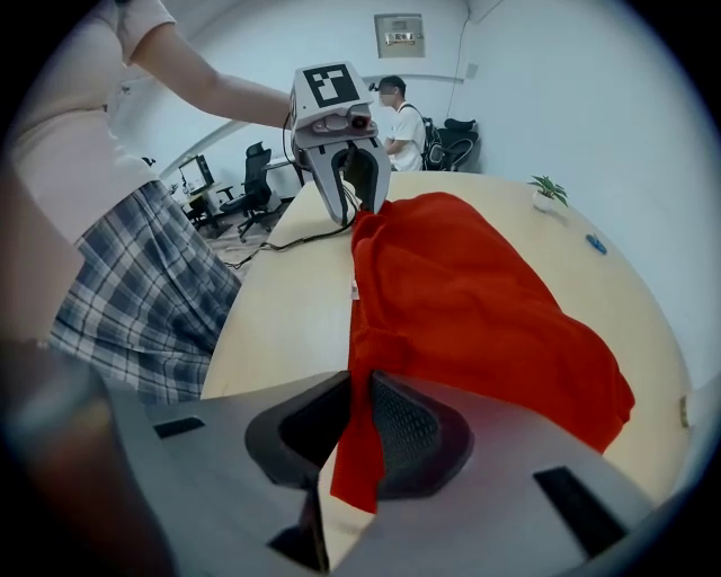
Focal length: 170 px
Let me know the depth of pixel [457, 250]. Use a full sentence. Looking through the camera, pixel [457, 250] is about 17.8 centimeters away.
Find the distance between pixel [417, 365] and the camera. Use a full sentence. In this image, the depth of pixel [417, 365] is roughly 13.1 centimeters.
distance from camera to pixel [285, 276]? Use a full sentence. The depth of pixel [285, 276] is 22.8 centimeters.
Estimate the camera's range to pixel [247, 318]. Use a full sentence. The depth of pixel [247, 318] is 18.9 centimeters.
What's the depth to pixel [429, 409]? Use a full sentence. Along the camera's viewing axis, pixel [429, 409] is 6.0 centimeters out.
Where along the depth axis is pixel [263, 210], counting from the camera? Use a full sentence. The camera sees pixel [263, 210] at a depth of 191.0 centimeters.
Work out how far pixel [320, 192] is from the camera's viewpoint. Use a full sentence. Pixel [320, 192] appears at a camera distance of 18.2 centimeters.
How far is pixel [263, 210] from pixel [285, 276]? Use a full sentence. The actual distance between pixel [263, 210] and pixel [285, 276] is close to 226.4 centimeters.
